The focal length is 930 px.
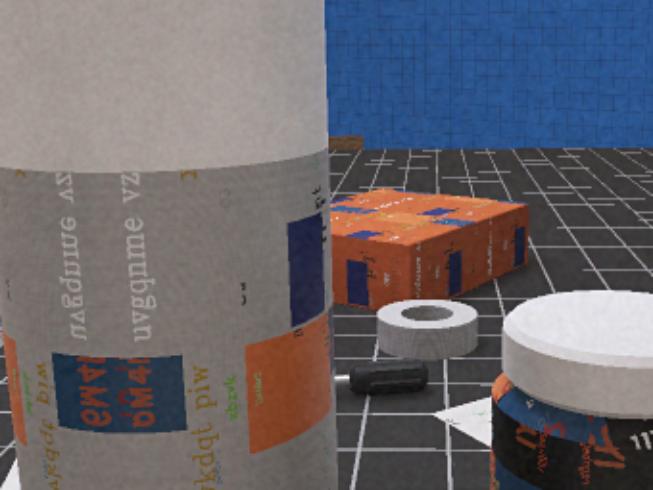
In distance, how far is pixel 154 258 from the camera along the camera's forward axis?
0.21 m

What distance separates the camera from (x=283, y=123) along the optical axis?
22.1 cm

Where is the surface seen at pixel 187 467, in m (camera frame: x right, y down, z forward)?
(-0.033, 0.053, 0.225)

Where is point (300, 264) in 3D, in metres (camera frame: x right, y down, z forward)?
(-0.006, 0.005, 0.232)

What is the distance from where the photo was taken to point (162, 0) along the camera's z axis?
0.20 metres

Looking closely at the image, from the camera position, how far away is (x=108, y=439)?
0.22 metres

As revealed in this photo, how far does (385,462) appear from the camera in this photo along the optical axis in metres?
0.41

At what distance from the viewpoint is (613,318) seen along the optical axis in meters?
0.23

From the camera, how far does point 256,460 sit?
0.758ft

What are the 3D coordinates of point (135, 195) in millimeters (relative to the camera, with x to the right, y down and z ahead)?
(-42, -11, 209)

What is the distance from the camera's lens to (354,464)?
1.339 ft

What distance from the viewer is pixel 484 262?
0.69 metres
